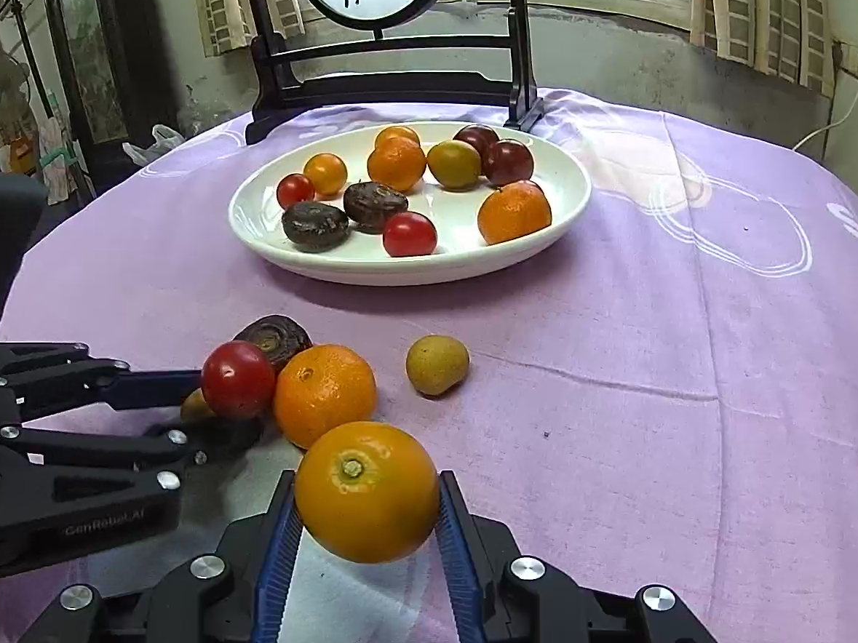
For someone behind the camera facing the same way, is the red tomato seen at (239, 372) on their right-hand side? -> No.
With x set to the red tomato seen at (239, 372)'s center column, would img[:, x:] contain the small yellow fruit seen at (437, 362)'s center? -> Yes.
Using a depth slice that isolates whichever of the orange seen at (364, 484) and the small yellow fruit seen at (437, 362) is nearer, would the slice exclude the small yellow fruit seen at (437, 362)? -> Yes.
